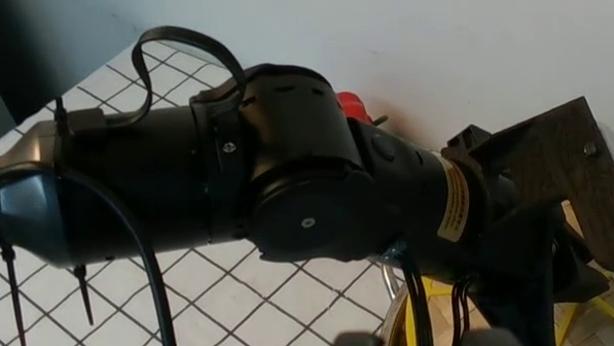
1. Of point column 449, row 218 and point column 246, row 338, is the latter farther from the camera?
[a] No
[b] Yes
b
2. If I'm looking through this camera, how far away is point column 50, row 192?
[a] 36 centimetres
[b] 275 centimetres
[c] 139 centimetres
[d] 70 centimetres
a
3. Find the distance between point column 194, row 228 and the camera.
[a] 38 centimetres
[b] 53 centimetres
a
4. Using depth, how far is point column 474, row 84 from point column 149, row 263?
[a] 29 centimetres
[b] 45 centimetres
[c] 18 centimetres
b
5. What's the distance to point column 273, row 336 from the camera position?
[a] 125 centimetres
[b] 26 centimetres
[c] 74 centimetres
[d] 44 centimetres
c
6. quick q: point column 474, row 84 farther from cam than point column 149, row 263?
[a] Yes
[b] No
a
7. Taking depth into account, what's the distance between point column 449, row 218 and point column 194, row 228?
[a] 2 centimetres
[b] 6 centimetres
[c] 3 centimetres
[d] 12 centimetres
d
8. What's the 3D distance point column 246, row 338 to point column 50, row 192?
[a] 41 centimetres
[b] 18 centimetres
[c] 27 centimetres
[d] 12 centimetres
a
